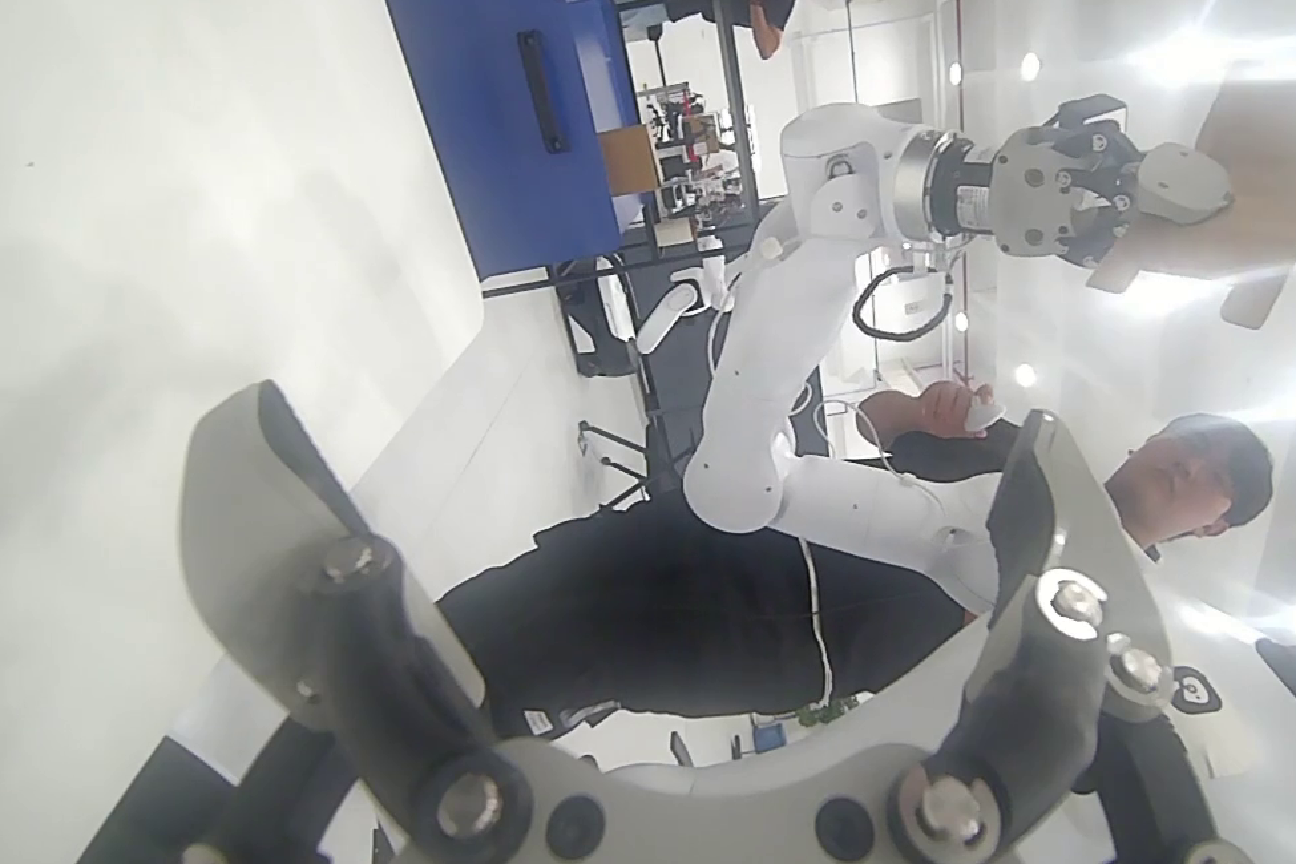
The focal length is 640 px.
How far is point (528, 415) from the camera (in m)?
2.740
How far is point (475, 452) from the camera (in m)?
2.162
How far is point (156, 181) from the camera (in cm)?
30.8
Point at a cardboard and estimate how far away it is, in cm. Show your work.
Pixel: (632, 170)
Edge pixels: (623, 127), (637, 193)
Apparent size = sqrt((637 - 623)**2 + (193 - 127)**2) = 67 px
True size ~ 8.7 cm
Depth = focal length * true size / apparent size = 640 * 8.7 / 67 = 83.1 cm
